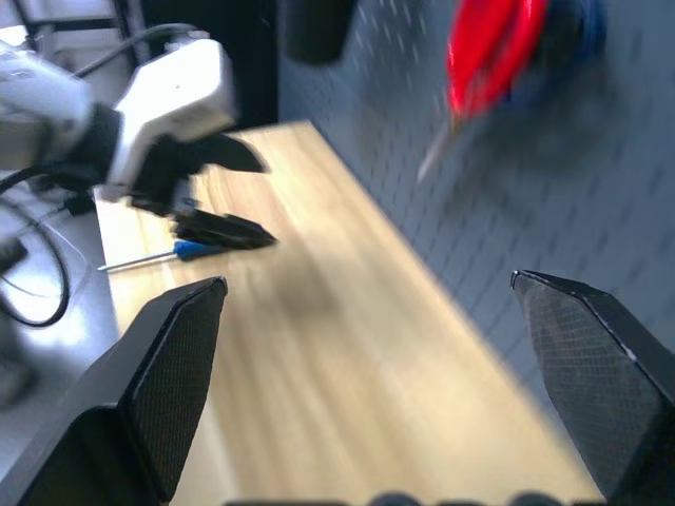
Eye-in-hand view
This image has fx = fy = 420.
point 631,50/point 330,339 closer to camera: Point 631,50.
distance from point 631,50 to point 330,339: 274 millimetres.
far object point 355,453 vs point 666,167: Point 355,453.
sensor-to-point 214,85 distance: 218 millimetres.
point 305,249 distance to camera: 422 millimetres.
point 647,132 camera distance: 204 millimetres.
